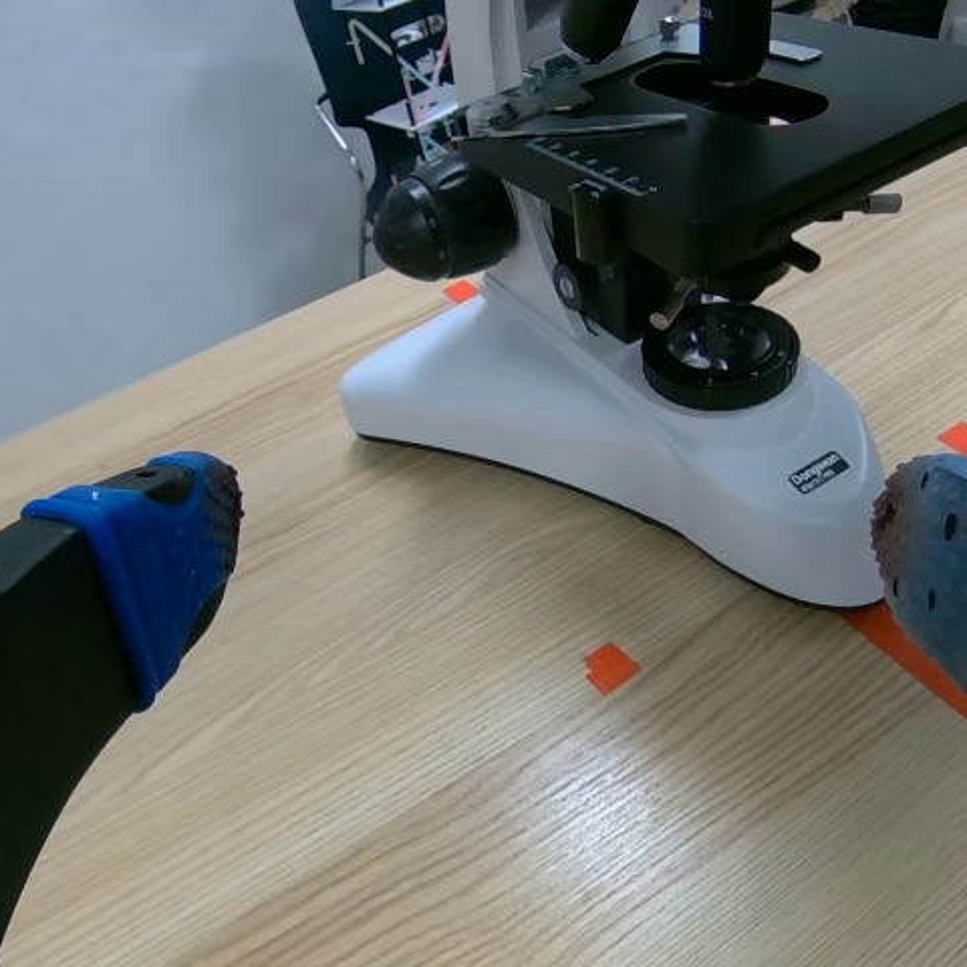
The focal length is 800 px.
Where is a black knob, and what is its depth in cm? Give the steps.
Position in the image: (444, 222)
Edge pixels: (375, 241), (507, 197)
Apparent size = √((507 − 375)² + (241 − 197)²) = 139 px
Actual size ≈ 6.3 cm
Distance = focal length × actual size / apparent size = 800 × 6.3 / 139 = 36.3 cm
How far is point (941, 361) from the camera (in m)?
0.427
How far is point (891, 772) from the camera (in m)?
0.278
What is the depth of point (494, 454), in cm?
40.5
